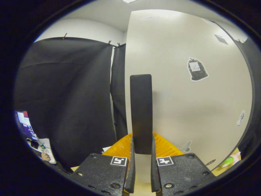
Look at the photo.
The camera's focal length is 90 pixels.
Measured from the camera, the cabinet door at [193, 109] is 12.7 centimetres away.
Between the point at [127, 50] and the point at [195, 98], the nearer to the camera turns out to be the point at [195, 98].
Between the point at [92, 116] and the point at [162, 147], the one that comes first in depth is the point at [162, 147].
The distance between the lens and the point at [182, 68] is 13.6 centimetres.
